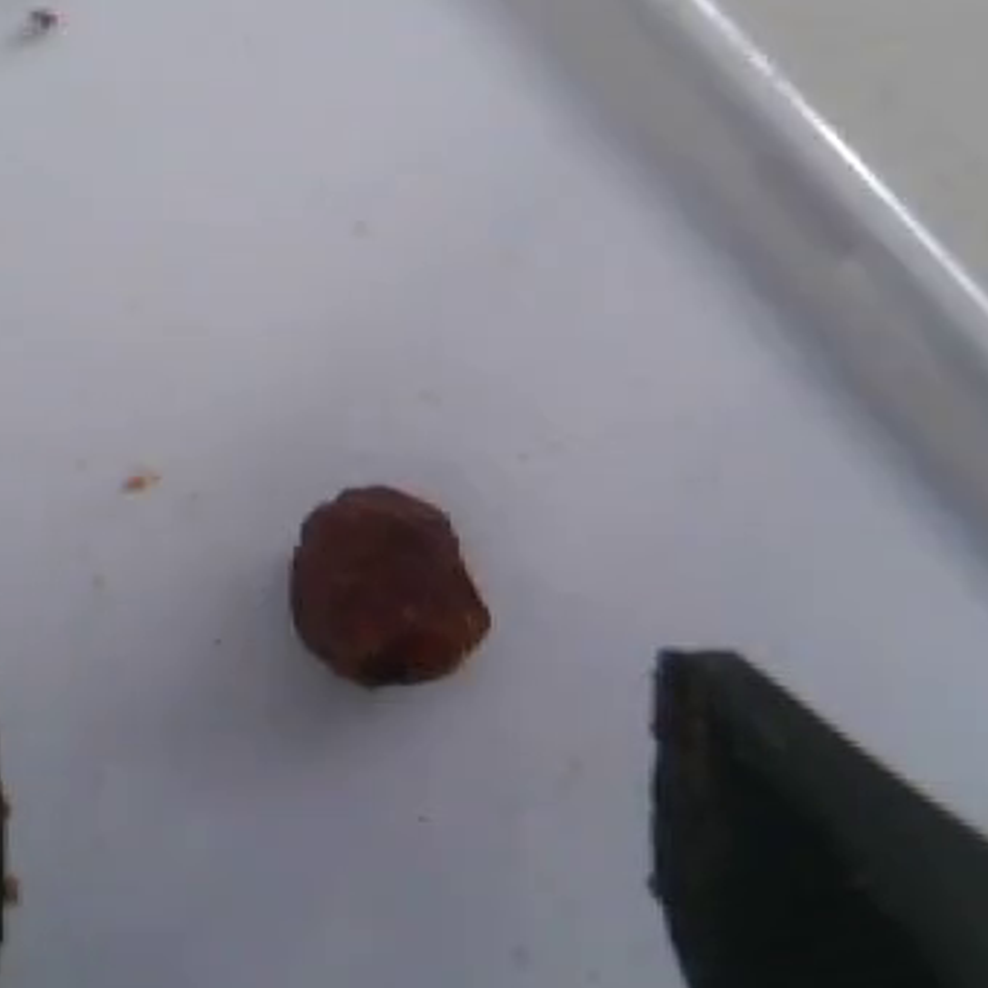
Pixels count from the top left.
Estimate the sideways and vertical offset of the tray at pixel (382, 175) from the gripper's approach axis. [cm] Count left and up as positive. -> [-1.1, 2.9]
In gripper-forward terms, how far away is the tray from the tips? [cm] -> 10.1
